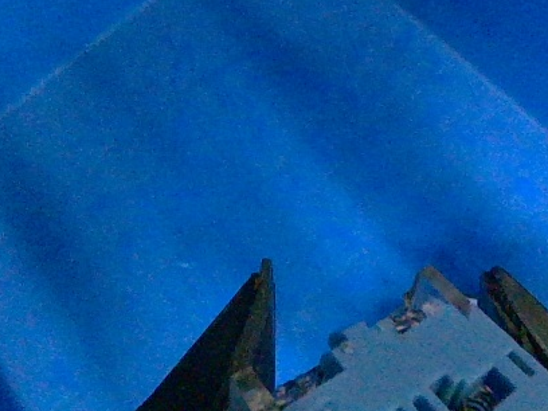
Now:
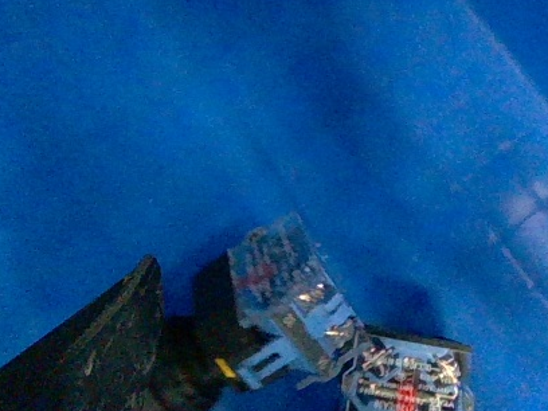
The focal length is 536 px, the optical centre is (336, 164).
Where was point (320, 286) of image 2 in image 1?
moved
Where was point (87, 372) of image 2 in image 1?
on the gripper
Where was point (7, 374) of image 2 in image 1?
on the gripper
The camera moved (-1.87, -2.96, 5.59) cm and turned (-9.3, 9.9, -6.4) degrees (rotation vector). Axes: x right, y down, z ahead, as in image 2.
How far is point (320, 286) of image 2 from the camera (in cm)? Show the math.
In image 1: it moved, so can't triangulate
Depth ≈ 16.0 cm
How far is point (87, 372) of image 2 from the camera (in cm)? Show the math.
In image 1: it moves with the camera, so can't triangulate
Depth ≈ 7.5 cm
